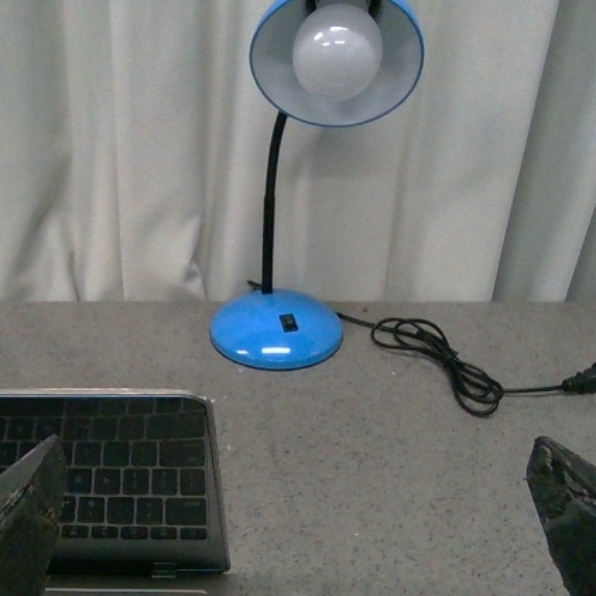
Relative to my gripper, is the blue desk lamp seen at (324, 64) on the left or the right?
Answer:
Right, as far as I can tell.
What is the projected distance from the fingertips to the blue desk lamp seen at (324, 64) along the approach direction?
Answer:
Still 33.0 centimeters.
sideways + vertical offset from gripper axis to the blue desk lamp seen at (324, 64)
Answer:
Move the gripper 4.7 centimeters right and 3.4 centimeters up.
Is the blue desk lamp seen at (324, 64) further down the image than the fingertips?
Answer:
No.
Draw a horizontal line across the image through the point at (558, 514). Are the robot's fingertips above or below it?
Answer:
In the image, the robot's fingertips are above the point at (558, 514).
